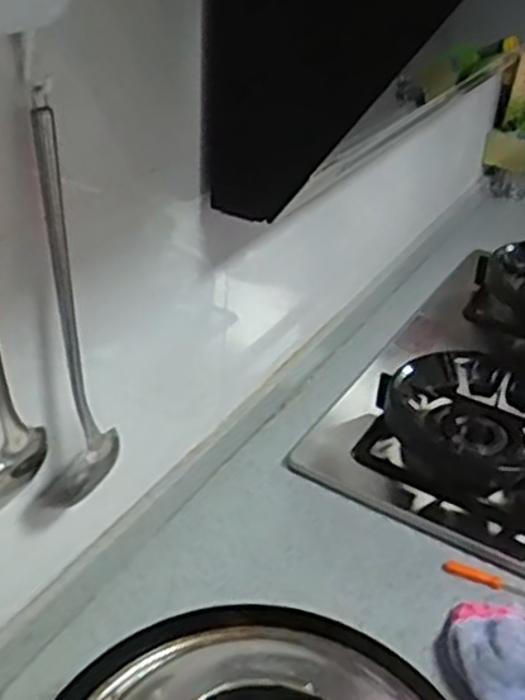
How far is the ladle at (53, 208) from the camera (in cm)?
64.5
